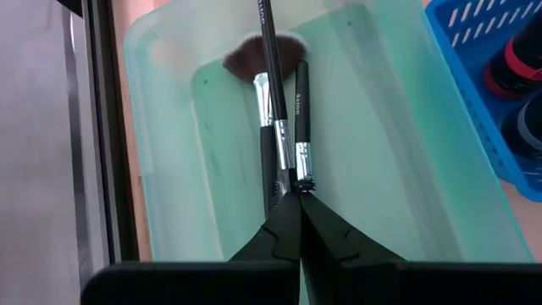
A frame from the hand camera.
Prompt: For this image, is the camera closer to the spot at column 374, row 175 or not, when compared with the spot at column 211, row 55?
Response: Yes

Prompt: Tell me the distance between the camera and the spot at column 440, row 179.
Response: Roughly 183 mm.

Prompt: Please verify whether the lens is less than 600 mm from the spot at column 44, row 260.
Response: No

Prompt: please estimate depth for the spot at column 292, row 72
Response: That's 223 mm.

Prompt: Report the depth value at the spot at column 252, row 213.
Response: Roughly 219 mm from the viewpoint.

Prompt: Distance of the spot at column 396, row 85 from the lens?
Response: It's 201 mm away.

